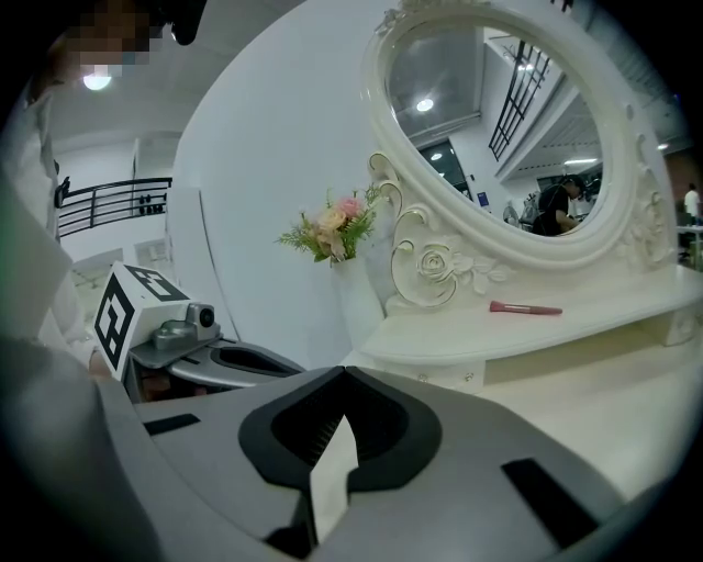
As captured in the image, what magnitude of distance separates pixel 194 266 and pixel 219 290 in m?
0.23

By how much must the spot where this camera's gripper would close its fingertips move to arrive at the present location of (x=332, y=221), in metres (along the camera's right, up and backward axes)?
(-0.019, 0.150, -0.133)

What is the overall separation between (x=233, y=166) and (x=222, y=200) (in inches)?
7.94

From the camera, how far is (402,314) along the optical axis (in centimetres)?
33.2

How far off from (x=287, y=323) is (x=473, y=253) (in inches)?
24.26

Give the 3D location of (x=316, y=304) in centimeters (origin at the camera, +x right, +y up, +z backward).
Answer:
(-9.9, -5.9, -49.6)

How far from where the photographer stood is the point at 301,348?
23.83 inches

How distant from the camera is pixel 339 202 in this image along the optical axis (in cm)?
24.0

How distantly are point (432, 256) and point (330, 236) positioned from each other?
17.2 centimetres

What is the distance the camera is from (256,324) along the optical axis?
2.511 feet

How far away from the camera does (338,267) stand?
0.33 meters

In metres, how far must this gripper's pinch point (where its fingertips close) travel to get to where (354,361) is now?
0.30

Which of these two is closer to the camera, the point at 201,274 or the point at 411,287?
the point at 411,287

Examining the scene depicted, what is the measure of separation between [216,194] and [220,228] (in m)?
0.20

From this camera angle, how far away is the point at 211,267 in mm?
935

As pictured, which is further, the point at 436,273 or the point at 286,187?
the point at 286,187

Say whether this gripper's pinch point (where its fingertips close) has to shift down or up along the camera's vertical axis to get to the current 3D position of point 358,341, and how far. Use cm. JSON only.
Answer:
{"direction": "down", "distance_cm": 7.3}

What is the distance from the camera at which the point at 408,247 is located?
0.945 feet

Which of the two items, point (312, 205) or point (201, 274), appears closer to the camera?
point (312, 205)

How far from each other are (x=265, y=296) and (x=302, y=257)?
302mm

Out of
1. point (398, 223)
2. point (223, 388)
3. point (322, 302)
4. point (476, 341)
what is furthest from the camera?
point (322, 302)

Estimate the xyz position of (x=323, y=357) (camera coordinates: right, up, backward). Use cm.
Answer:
(-9.1, -25.2, -54.9)

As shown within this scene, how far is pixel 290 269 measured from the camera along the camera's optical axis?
519mm

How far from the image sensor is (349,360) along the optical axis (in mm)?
385

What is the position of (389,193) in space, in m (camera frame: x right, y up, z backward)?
(0.074, 0.169, -0.279)

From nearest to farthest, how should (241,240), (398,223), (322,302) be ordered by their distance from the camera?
(398,223), (322,302), (241,240)

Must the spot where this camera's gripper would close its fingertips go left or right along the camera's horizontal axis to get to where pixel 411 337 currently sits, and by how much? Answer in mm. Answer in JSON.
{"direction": "right", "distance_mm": 104}
